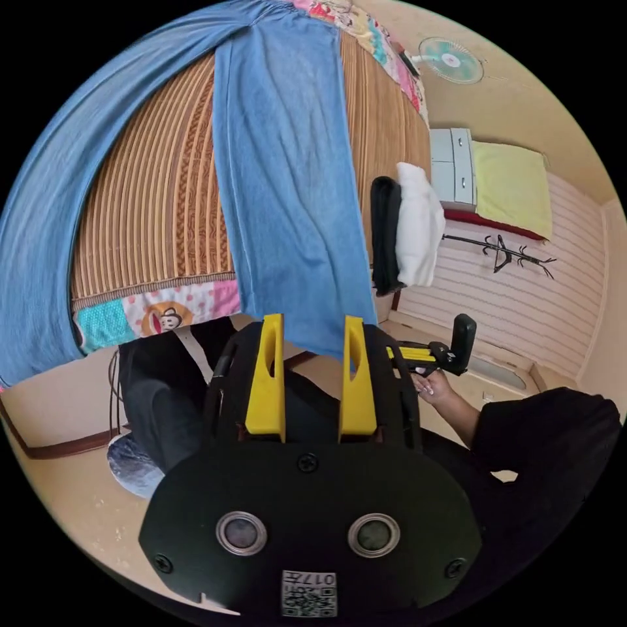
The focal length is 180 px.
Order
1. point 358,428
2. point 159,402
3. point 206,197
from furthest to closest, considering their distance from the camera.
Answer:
point 159,402
point 206,197
point 358,428

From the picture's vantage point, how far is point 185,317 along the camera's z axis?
0.756 feet

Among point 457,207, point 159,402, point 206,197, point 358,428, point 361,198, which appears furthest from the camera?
point 457,207

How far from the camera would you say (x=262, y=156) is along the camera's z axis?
200 millimetres

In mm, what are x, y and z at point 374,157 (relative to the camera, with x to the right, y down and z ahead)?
(153, -426, 358)

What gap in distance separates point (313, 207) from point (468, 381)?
1624 millimetres

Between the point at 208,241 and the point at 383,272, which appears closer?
the point at 208,241

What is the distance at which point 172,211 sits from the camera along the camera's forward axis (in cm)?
15.8

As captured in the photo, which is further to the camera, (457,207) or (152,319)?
(457,207)

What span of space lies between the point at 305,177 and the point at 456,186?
1.920m

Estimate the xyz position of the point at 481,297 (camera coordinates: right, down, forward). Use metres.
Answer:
(1.953, -0.261, 1.659)

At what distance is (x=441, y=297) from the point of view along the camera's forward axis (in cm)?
207.4

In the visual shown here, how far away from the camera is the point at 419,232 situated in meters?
0.447

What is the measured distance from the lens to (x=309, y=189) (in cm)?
27.8

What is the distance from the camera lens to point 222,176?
0.175m

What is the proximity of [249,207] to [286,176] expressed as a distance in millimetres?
83

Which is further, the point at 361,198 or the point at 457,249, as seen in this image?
the point at 457,249

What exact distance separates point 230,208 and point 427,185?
0.576 m

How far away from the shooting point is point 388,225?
43.8cm

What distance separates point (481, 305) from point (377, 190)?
223.3cm

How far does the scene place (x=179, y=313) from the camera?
21.9 centimetres

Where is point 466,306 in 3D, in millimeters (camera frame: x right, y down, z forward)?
(1858, -159, 1832)

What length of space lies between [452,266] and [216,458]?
2556mm
